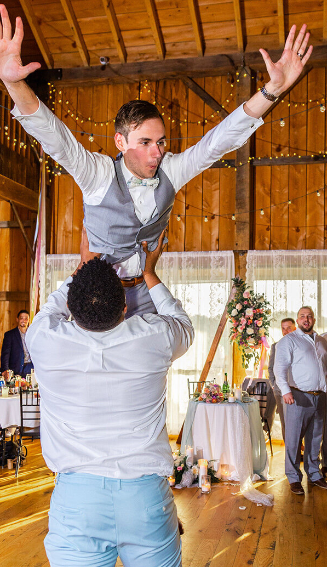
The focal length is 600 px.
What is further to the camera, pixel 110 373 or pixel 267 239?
pixel 267 239

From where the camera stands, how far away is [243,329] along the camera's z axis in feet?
22.5

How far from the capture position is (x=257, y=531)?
4.74 meters

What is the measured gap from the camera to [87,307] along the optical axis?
1827 mm

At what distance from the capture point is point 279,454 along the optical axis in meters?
8.13

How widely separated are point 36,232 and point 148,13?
3600 mm

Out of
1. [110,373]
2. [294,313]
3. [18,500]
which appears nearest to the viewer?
[110,373]

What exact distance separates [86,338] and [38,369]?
20 centimetres

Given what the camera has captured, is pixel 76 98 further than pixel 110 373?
Yes

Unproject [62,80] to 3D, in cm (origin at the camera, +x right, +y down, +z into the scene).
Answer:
(-164, -330, 980)

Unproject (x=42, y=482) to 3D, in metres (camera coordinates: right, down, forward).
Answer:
(-1.25, 2.06, 6.19)

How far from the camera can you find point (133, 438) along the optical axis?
6.24ft

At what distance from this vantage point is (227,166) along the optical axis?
9.46 meters

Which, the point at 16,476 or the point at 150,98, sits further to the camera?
the point at 150,98

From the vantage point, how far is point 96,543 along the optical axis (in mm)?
1843

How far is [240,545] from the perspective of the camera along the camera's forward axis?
14.5 feet

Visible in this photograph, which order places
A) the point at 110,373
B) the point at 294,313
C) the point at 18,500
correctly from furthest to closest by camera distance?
the point at 294,313, the point at 18,500, the point at 110,373

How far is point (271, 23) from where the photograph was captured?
896 cm

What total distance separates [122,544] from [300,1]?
28.0 ft

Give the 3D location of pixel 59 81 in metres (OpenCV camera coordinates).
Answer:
(-1.70, -3.28, 9.84)

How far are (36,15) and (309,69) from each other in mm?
4302

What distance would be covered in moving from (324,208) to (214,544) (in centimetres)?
588

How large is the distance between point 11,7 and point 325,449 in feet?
27.4
